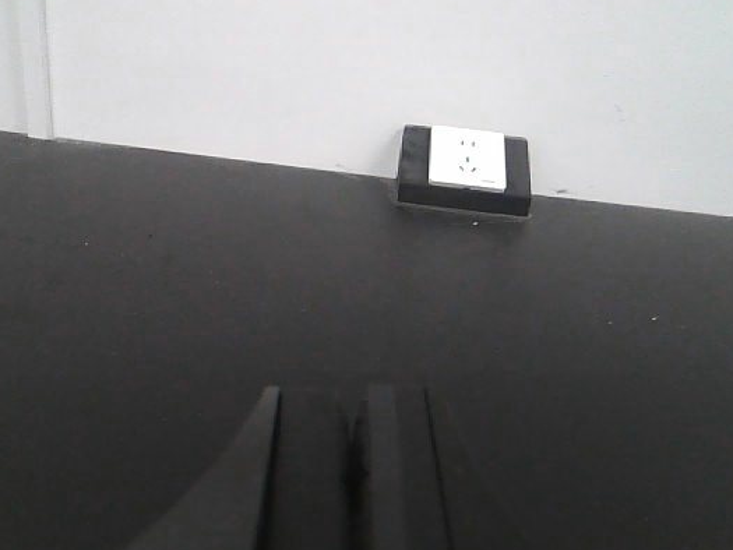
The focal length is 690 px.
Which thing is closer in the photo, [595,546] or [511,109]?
[595,546]

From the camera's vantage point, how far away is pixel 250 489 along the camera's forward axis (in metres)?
0.088

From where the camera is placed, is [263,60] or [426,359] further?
[263,60]

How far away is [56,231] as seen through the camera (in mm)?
588

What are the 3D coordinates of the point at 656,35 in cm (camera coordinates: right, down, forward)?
(32.0, -26.5, 76.9)

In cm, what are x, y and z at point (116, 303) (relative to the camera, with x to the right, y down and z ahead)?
(-17.8, 2.0, 49.1)

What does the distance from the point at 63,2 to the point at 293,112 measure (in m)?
0.280

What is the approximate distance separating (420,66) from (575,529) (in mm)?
572

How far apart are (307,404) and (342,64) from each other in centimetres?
72.7

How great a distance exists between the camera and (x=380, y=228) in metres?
0.685

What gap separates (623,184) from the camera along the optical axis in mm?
848

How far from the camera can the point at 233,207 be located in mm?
689

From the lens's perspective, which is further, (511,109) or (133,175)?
(511,109)

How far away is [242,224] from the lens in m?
0.654

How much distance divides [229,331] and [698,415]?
1.031ft

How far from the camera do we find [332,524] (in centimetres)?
8.6

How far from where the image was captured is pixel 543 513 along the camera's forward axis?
1.170 ft

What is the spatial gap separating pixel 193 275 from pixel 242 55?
1.142ft

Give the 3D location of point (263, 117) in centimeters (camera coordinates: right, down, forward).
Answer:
(-12.3, -18.8, 81.7)

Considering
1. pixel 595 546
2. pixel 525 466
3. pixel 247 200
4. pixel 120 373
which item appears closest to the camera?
pixel 595 546

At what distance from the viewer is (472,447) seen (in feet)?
1.304

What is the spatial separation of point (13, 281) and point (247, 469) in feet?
1.563

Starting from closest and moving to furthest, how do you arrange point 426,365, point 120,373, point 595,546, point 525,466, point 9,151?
point 595,546 → point 525,466 → point 120,373 → point 426,365 → point 9,151
